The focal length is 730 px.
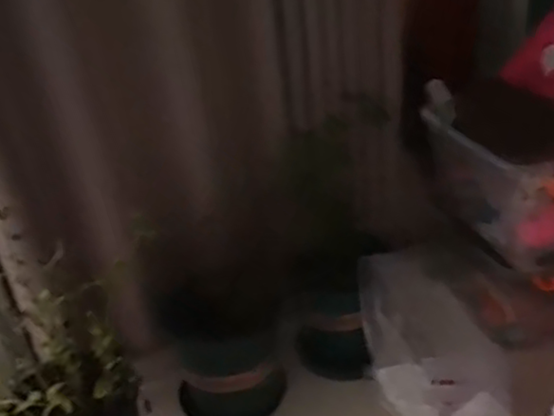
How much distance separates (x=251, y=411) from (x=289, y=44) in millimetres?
484

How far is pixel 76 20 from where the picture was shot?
86.3cm

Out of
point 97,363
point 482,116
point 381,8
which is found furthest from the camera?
point 482,116

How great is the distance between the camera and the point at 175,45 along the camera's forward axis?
0.95 metres

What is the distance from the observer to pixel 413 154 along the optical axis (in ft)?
3.52

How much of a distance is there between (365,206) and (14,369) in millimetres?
530

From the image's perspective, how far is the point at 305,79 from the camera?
0.97 meters

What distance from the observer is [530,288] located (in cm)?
92.7

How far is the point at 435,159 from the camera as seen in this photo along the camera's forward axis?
3.472 ft

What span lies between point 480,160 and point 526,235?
108 mm

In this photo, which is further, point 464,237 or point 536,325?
point 464,237

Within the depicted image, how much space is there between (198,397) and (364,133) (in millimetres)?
431

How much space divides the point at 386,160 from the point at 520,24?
0.27 metres

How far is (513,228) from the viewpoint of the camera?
2.921 feet

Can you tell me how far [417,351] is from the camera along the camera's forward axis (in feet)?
2.89

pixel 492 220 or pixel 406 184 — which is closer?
pixel 492 220

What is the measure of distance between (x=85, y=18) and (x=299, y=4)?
261 mm

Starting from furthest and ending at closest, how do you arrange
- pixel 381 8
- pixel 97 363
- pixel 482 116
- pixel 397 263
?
pixel 482 116 → pixel 381 8 → pixel 397 263 → pixel 97 363

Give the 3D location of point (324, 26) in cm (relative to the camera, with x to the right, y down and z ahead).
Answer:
(6.3, -23.7, 94.8)

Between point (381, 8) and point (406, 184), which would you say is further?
point (406, 184)

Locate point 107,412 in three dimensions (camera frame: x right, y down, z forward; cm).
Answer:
(-18.0, 21.7, 78.2)

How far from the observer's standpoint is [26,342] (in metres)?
0.81

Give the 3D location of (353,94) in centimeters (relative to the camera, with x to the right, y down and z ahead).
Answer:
(10.6, -15.8, 100.9)
